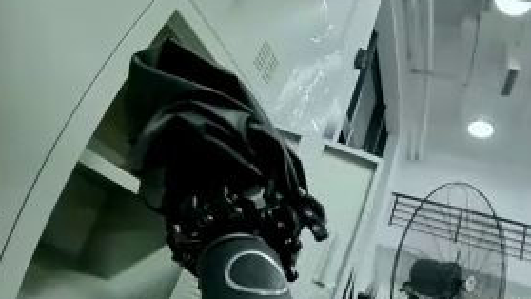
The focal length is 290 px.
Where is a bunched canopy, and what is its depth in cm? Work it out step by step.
Location: (221, 170)
Endpoints: (145, 203), (278, 134)
Size in the image = √((278 - 145)² + (203 - 134)²) = 150 px
Actual size ≈ 6.5 cm
Distance = focal length × actual size / size in the image = 290 × 6.5 / 150 = 12.6 cm
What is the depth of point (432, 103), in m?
4.258
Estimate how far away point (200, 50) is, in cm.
40.5
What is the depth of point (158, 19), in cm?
32.6
